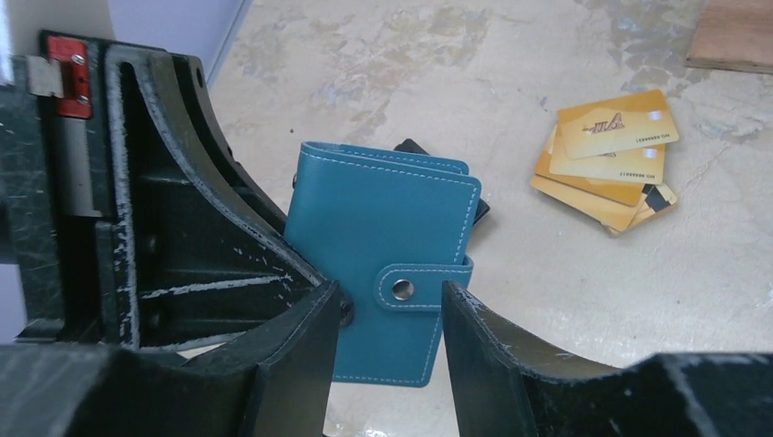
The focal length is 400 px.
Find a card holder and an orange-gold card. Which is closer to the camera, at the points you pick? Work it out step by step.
Card holder: at (385, 202), depth ≈ 16.1 cm
Orange-gold card: at (623, 123), depth ≈ 33.7 cm
Compare the depths: 16.1 < 33.7
Closer: card holder
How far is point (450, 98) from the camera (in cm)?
43.1
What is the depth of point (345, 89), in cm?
49.1
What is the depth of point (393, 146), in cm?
44.0
